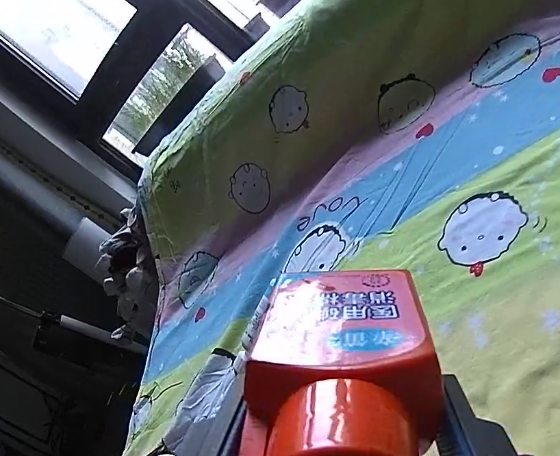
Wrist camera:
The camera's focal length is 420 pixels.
Q1. how far apart point <428, 399> and point <396, 290>
[centimeters] A rough figure will do. Reply in plain English.
A1. Around 4 centimeters, point to point.

Q2. Depth difference? point <107, 172> vs. point <148, 320>. [centimeters] A rough figure will do. Reply in plain English.
A2. 63 centimeters behind.

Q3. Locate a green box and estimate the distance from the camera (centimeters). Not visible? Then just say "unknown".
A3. unknown

Q4. Give a pixel on the orange-capped bottle, and its distance along the optical axis in centimeters. Not visible? Then just say "unknown".
A4. <348, 380>, 9 centimeters

